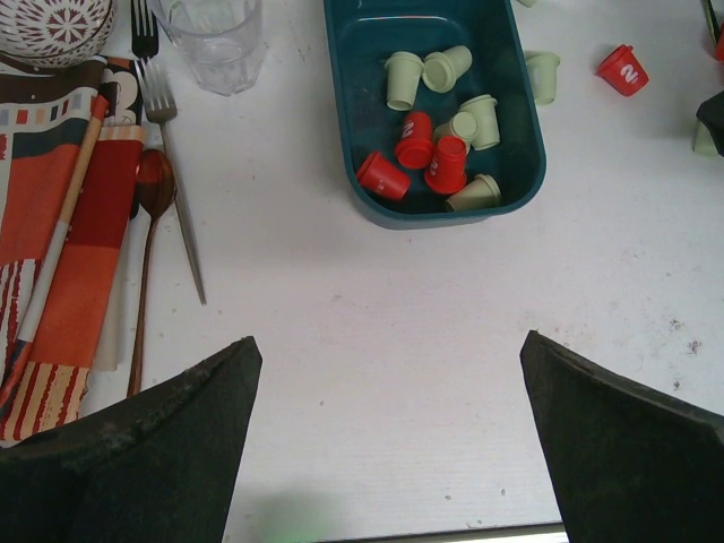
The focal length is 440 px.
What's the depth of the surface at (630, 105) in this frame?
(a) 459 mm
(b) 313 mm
a
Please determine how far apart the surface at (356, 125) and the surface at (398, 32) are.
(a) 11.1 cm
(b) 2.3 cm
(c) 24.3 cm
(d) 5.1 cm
a
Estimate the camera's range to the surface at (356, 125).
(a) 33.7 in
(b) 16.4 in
b
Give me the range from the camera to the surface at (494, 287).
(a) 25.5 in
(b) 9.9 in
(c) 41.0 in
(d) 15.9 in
d
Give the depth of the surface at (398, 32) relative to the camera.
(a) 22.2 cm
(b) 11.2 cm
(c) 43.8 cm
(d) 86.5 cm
c
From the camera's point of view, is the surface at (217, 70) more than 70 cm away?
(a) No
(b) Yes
a
